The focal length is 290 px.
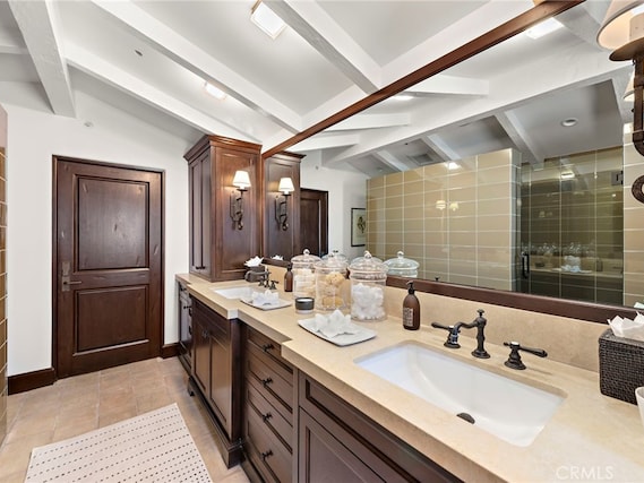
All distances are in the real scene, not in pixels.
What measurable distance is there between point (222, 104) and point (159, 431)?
2.66 meters

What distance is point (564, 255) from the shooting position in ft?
3.61

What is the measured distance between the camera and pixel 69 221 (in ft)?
9.37

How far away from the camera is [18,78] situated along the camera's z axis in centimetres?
257

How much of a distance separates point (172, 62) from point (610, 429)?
302 centimetres

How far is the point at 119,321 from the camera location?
3.10 m

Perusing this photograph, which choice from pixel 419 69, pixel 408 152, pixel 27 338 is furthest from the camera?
pixel 27 338

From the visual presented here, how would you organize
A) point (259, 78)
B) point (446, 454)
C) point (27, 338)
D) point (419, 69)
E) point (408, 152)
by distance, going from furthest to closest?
point (27, 338), point (259, 78), point (408, 152), point (419, 69), point (446, 454)

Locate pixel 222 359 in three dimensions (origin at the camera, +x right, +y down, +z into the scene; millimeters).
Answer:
(-606, 722, 1799)

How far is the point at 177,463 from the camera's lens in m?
1.76

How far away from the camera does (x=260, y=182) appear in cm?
304

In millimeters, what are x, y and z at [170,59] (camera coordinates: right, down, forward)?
(-1067, -1292, 2090)

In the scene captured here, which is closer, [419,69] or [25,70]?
[419,69]

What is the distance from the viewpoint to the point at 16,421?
7.30ft

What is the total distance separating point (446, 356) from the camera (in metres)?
1.04

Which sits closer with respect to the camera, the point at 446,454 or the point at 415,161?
the point at 446,454

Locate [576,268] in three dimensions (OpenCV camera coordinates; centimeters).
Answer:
(96, 10, 104)

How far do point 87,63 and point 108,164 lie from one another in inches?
40.3

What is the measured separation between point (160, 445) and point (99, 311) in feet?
5.67

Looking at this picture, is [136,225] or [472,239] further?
[136,225]

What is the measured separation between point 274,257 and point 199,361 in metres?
1.11

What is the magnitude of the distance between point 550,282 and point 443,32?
4.11ft

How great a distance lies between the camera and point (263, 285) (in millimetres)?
2512
